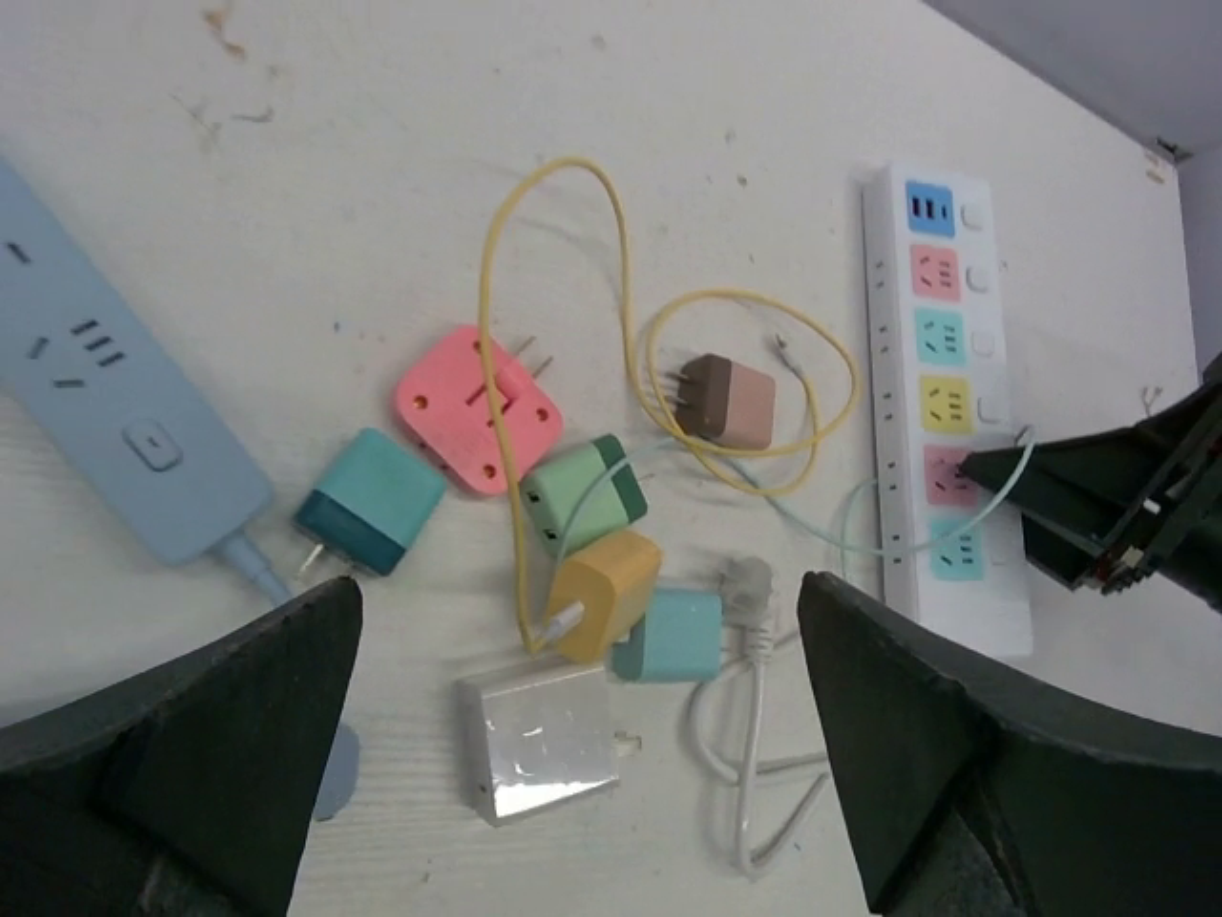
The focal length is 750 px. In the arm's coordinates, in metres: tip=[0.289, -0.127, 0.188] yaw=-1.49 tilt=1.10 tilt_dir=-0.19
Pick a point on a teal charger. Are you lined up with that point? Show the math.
Teal charger: pixel (379, 491)
Spot straight below the gripper: (394, 598)
Offset right in the picture ≈ -0.013 m
Offset up in the picture ≈ 0.039 m
Picture right, in the arm's axes = (cos(yaw), sin(yaw)) = (cos(-1.49), sin(-1.49)) = (0.081, -0.997)
Picture up, in the arm's axes = (-sin(yaw), cos(yaw)) = (0.997, 0.081)
Move = offset right × picture right + offset up × picture up = -0.013 × (0.081, -0.997) + 0.039 × (0.997, 0.081) = (0.038, 0.016) m
Target = tip + move = (0.289, -0.127) + (0.038, 0.016) = (0.327, -0.111) m
Distance to move = √(0.038² + 0.016²) = 0.041 m
Lined up (within 0.02 m)? 0.041 ≥ 0.02, so no
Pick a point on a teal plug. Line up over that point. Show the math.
Teal plug: pixel (673, 644)
Spot straight below the gripper: (394, 598)
Offset right in the picture ≈ 0.117 m
Offset up in the picture ≈ -0.019 m
Picture right, in the arm's axes = (cos(yaw), sin(yaw)) = (cos(-1.49), sin(-1.49)) = (0.081, -0.997)
Picture up, in the arm's axes = (-sin(yaw), cos(yaw)) = (0.997, 0.081)
Move = offset right × picture right + offset up × picture up = 0.117 × (0.081, -0.997) + (-0.019) × (0.997, 0.081) = (-0.009, -0.118) m
Target = tip + move = (0.289, -0.127) + (-0.009, -0.118) = (0.280, -0.245) m
Distance to move = √((-0.009)² + (-0.118)²) = 0.118 m
Lined up before moving (within 0.02 m)? 0.118 ≥ 0.02, so no
